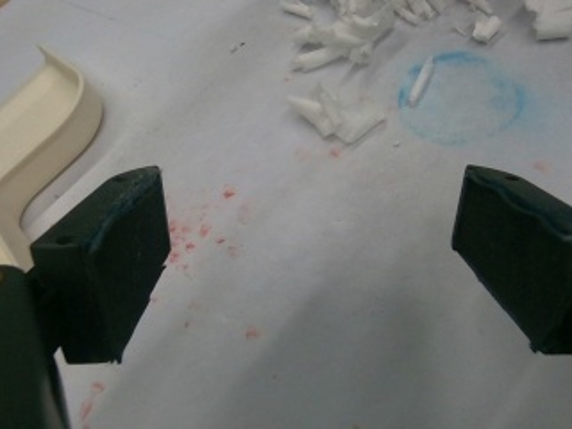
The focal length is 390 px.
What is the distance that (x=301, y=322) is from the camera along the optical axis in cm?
12.4

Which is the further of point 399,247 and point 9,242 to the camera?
point 9,242

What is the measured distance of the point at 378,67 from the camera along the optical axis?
17.2 cm

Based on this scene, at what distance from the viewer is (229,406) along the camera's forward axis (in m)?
0.117

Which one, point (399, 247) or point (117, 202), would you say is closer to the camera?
point (117, 202)

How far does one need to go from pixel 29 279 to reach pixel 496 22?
18.8 cm

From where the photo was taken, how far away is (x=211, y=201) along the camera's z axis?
160 mm

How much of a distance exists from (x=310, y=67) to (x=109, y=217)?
142mm

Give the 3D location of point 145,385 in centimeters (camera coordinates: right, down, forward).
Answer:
(-4.6, 5.6, 12.8)

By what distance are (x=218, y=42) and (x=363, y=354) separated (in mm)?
182

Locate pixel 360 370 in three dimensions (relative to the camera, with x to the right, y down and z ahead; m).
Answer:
(0.022, 0.045, 0.112)

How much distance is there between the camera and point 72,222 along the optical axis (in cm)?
6.7

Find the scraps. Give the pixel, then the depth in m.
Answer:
(342, 108), 0.165 m

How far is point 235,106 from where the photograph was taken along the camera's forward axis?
0.607 feet

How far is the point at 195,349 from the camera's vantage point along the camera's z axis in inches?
5.09

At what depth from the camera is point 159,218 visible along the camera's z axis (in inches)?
3.51

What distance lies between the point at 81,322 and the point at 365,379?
79 millimetres
